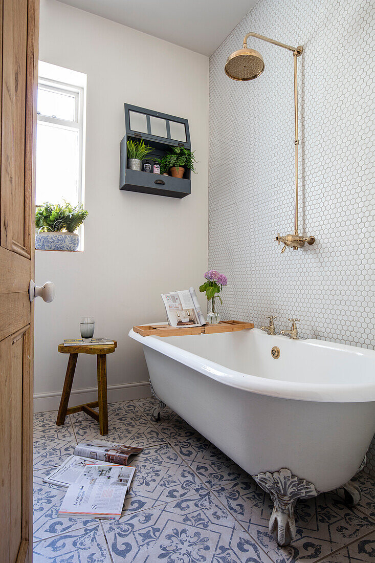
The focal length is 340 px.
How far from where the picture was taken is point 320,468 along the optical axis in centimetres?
111

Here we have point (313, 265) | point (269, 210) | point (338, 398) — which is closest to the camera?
point (338, 398)

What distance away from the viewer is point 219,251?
2.83 m

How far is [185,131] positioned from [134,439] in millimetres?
2344

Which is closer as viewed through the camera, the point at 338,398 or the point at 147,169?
the point at 338,398

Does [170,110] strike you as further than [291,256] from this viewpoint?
Yes

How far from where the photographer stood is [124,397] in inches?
101

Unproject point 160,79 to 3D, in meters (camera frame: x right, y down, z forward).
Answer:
(-0.22, -1.68, 2.82)

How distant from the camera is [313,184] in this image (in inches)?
75.8

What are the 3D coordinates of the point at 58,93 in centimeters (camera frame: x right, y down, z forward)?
(-102, -147, 267)

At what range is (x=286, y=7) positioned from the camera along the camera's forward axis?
2146 millimetres

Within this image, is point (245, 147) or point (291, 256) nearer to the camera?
point (291, 256)

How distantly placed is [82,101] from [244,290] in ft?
6.45

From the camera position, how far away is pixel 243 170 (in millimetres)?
2561

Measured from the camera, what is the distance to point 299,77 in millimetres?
2037

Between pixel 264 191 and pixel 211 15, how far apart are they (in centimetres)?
146

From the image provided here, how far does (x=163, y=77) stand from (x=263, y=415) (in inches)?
109

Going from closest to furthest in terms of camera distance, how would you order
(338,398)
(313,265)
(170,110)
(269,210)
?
(338,398)
(313,265)
(269,210)
(170,110)

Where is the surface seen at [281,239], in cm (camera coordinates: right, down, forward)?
(53, -24, 193)

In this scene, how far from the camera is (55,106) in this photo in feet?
8.70

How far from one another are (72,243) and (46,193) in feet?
1.69

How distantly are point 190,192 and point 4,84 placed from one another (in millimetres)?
2265

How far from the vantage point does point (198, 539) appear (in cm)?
116
